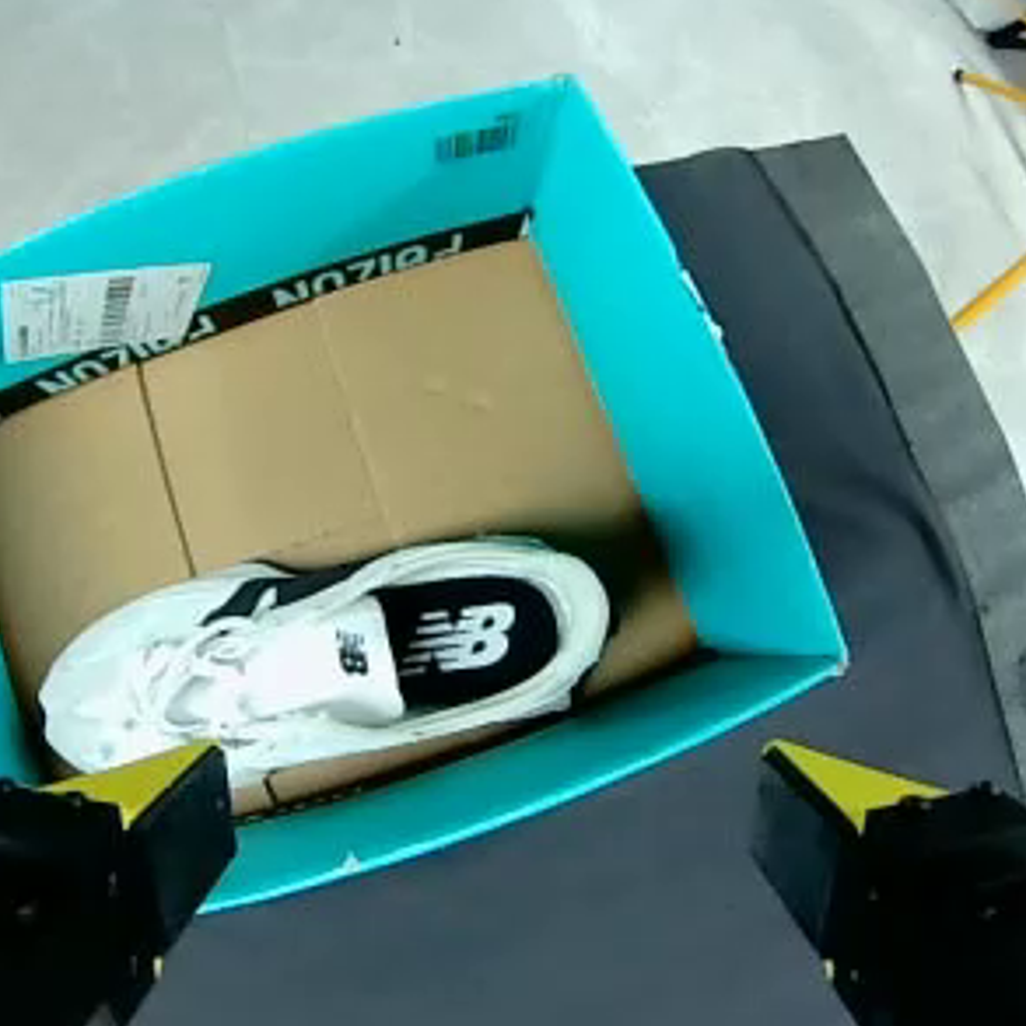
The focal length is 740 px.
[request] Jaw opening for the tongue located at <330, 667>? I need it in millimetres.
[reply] 41 mm.
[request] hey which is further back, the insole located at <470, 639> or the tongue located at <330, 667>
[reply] The insole.
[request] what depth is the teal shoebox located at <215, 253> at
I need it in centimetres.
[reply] 33.4 cm.
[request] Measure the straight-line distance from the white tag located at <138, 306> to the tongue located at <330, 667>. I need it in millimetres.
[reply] 214 mm.
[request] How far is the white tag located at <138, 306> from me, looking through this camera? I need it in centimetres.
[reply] 34.6 cm.
